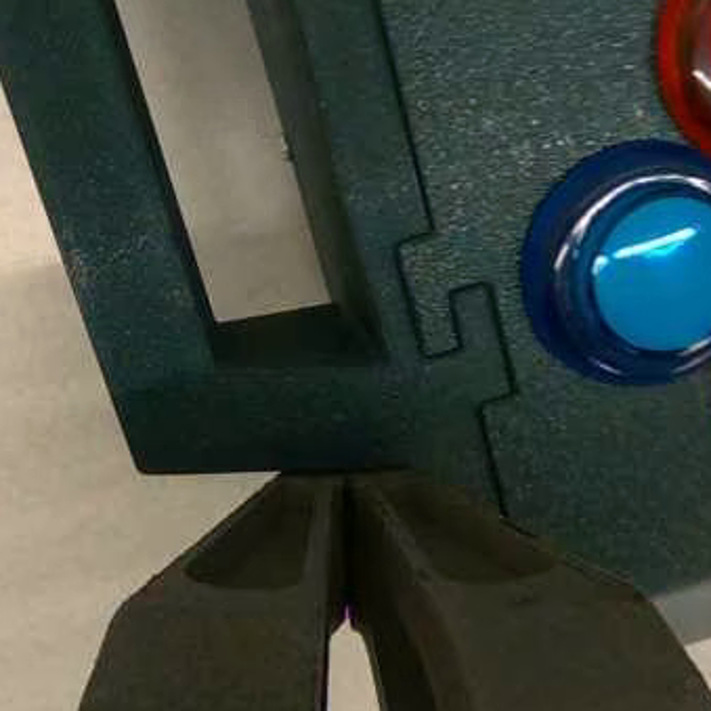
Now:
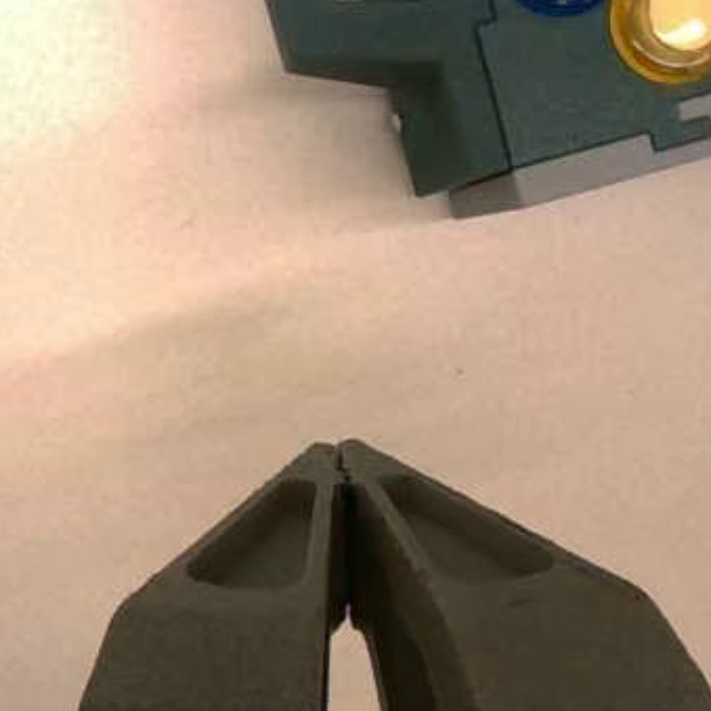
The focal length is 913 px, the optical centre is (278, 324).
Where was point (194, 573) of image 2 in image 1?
on the gripper
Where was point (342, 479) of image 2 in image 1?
on the gripper
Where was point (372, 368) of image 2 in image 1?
hidden
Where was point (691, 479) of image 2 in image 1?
out of view
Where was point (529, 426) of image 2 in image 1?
out of view
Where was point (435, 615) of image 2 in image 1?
on the gripper
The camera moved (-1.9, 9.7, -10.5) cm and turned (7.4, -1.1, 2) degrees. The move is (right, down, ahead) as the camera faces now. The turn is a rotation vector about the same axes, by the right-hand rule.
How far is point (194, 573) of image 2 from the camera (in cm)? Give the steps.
In image 1: it moves with the camera, so can't triangulate
Depth ≈ 9.2 cm
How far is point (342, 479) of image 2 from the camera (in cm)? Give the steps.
In image 1: it moves with the camera, so can't triangulate
Depth ≈ 12.2 cm
